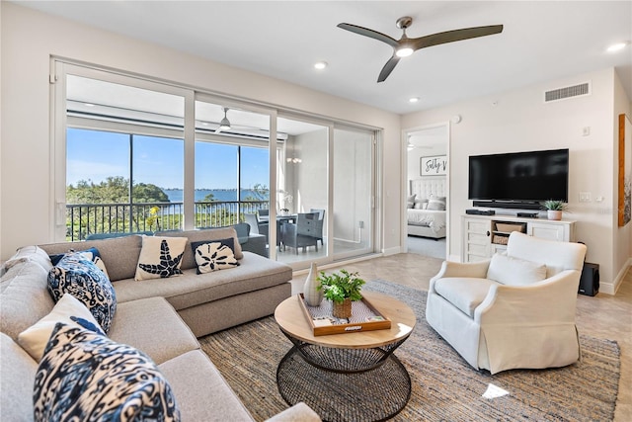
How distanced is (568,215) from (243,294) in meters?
4.34

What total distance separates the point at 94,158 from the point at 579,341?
15.0ft

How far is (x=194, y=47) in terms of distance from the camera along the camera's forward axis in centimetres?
325

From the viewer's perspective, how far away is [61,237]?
9.13 ft

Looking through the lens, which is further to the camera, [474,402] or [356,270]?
[356,270]

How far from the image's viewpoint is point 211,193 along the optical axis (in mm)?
3770

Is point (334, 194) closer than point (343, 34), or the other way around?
point (343, 34)

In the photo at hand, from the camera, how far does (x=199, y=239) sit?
120 inches

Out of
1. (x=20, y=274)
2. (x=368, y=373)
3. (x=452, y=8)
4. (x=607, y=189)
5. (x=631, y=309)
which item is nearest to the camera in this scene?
(x=20, y=274)

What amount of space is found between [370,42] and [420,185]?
7349mm

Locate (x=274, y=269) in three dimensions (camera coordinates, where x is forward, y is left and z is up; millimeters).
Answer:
(2973, 416, -578)

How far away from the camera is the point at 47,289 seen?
1.55 metres

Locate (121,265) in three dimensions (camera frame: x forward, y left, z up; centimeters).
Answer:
(257, 166, -47)

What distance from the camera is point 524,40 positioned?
10.0 feet

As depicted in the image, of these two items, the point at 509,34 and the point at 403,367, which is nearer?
the point at 403,367

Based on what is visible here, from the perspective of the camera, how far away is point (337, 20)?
274 cm

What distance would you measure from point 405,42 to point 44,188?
341 centimetres

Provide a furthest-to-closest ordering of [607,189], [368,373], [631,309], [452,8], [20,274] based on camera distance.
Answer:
[607,189], [631,309], [452,8], [368,373], [20,274]

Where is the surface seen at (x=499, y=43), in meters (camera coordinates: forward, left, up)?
(3.14, -1.92, 1.75)

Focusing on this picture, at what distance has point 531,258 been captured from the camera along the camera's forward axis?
2.48 meters

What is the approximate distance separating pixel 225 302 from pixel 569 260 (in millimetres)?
2704

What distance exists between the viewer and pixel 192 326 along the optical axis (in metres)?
2.43

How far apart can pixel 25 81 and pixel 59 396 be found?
10.1 feet
